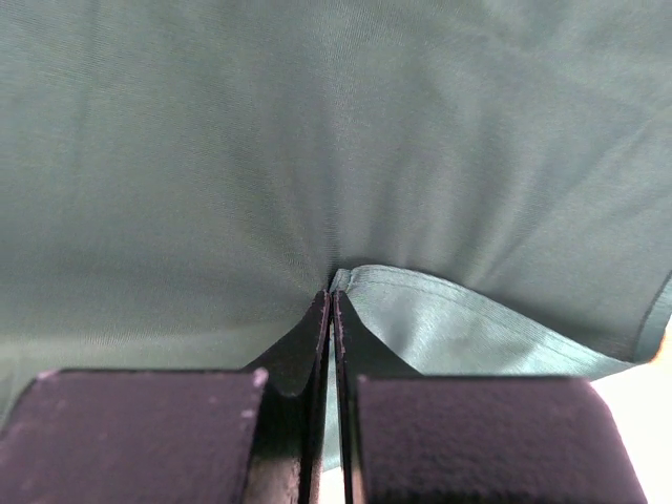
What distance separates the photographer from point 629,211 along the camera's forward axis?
0.160 metres

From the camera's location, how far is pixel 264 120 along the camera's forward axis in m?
0.139

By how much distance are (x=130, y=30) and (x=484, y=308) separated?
161 mm

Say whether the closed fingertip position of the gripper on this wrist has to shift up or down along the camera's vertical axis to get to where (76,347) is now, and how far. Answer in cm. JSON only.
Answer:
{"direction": "down", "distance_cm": 2.1}

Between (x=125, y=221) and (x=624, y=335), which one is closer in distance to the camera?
(x=125, y=221)

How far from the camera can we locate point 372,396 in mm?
38

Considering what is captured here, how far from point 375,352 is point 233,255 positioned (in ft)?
0.272

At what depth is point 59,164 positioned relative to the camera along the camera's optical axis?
0.457ft

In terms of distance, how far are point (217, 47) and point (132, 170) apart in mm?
51

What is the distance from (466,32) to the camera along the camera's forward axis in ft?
0.435

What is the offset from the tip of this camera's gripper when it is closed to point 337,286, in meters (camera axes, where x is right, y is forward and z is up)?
(0.003, 0.011, 0.004)

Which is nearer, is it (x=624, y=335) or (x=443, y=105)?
(x=443, y=105)

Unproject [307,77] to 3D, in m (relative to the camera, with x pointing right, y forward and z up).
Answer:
(-0.010, 0.134, 0.057)

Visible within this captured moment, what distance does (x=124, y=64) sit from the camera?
0.129 m

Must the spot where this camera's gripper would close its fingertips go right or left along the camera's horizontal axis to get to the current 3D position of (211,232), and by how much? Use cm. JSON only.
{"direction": "left", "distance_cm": 4.4}

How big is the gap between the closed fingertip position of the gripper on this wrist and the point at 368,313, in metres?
0.024

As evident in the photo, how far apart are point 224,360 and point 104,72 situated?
0.373 ft

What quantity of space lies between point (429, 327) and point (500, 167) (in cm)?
6.9

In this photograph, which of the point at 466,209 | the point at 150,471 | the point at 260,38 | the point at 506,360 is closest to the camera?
the point at 150,471

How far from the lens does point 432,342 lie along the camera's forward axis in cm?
17.4

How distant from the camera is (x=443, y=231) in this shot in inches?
6.20

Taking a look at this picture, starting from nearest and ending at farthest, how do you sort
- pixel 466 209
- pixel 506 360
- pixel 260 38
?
pixel 260 38 < pixel 466 209 < pixel 506 360

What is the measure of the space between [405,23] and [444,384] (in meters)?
0.129

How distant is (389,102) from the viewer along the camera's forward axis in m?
0.139

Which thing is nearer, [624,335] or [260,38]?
[260,38]

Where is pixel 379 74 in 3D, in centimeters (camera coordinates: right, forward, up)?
(1.4, 13.5, 5.9)

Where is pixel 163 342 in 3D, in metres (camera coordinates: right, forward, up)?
(-0.071, 0.166, -0.037)
